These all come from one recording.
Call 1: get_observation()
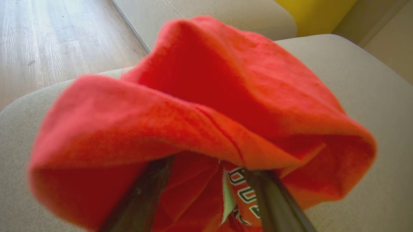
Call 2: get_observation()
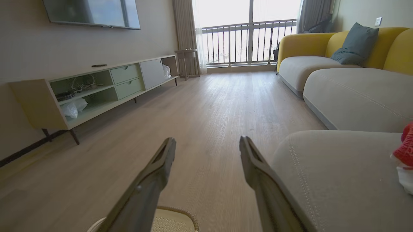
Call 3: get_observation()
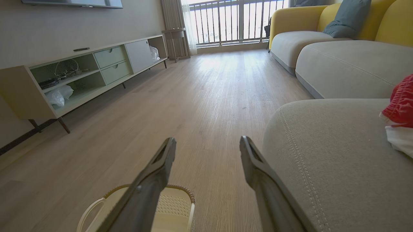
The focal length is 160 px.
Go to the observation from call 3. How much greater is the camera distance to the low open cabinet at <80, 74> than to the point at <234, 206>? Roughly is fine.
73 cm
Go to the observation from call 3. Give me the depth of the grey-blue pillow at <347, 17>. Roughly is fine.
131 cm
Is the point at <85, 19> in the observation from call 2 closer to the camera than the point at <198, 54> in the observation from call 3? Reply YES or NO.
YES
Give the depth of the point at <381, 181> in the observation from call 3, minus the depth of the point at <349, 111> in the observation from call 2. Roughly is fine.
-58 cm
